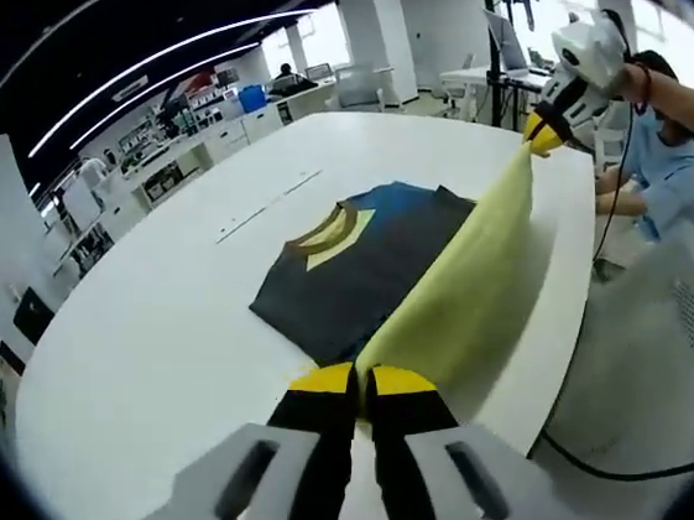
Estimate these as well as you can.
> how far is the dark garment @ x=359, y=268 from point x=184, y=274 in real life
34.6 cm
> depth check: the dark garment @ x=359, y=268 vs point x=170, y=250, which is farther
Point x=170, y=250
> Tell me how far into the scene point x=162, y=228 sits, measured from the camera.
63.8 cm
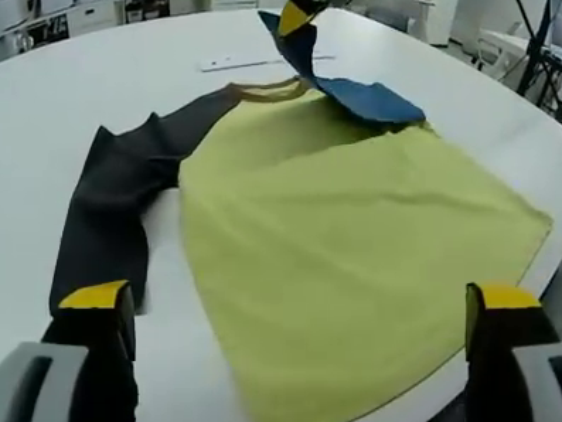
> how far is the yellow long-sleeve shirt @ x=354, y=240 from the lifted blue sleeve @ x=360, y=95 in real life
28.5 cm
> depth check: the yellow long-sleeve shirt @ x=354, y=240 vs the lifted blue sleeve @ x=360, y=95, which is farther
The lifted blue sleeve
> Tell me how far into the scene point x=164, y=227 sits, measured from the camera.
24.7 cm
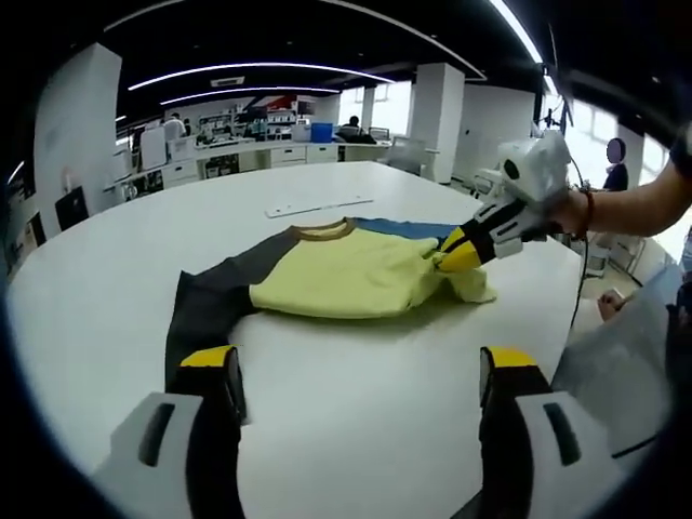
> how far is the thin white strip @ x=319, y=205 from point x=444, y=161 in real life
438.2 cm
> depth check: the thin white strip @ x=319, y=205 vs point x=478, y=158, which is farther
Point x=478, y=158
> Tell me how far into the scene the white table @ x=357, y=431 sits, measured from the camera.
14.6 cm
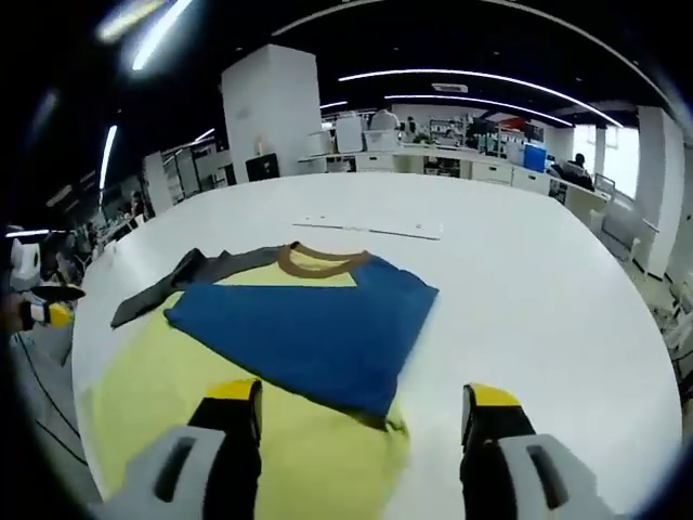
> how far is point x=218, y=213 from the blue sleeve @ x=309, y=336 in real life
70.3 cm
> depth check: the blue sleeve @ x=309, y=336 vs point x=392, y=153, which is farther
Point x=392, y=153
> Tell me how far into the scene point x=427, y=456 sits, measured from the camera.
11.0 cm
